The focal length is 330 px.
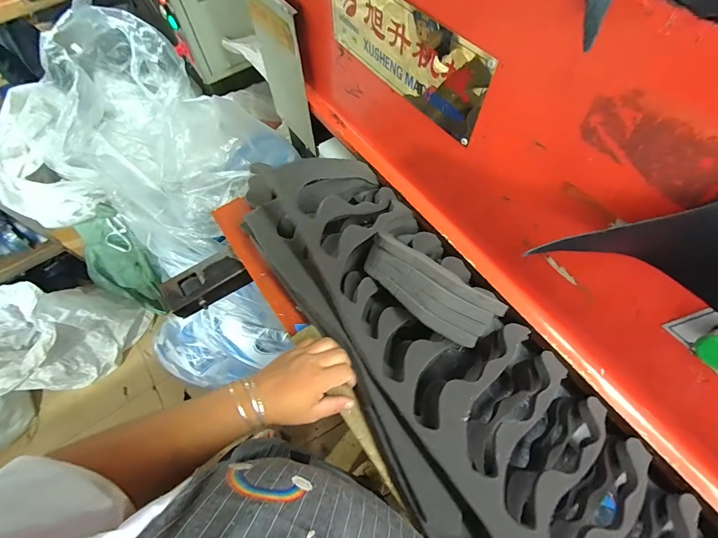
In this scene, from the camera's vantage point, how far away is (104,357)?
1361 mm

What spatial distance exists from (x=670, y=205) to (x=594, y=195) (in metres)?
0.06

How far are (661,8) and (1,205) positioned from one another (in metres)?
1.54

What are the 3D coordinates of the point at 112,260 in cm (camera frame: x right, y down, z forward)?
(-89.6, -3.1, 121.0)

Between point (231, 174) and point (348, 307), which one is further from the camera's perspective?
point (231, 174)

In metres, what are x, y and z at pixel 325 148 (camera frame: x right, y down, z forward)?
(-0.069, -0.249, 0.688)

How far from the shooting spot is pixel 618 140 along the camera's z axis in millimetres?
259

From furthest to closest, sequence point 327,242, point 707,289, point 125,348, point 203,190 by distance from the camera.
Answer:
point 125,348, point 203,190, point 327,242, point 707,289

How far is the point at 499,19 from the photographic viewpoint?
0.28m

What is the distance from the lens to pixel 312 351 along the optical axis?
41.7cm

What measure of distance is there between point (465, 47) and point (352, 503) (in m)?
0.42

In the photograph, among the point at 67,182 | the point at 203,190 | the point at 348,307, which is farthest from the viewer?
the point at 67,182

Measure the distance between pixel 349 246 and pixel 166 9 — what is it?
919mm

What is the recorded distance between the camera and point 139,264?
1280mm

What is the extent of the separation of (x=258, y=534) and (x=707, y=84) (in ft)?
1.26

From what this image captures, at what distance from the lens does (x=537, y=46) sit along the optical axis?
10.71 inches

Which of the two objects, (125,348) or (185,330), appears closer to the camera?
(185,330)

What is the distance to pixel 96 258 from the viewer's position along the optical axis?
118.0 cm

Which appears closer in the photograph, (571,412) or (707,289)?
(707,289)

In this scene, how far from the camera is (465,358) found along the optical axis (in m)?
0.51

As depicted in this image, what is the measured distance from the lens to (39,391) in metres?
1.29

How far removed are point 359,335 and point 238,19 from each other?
0.99 metres

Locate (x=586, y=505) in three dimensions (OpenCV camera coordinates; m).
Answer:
(0.253, 0.264, 0.371)
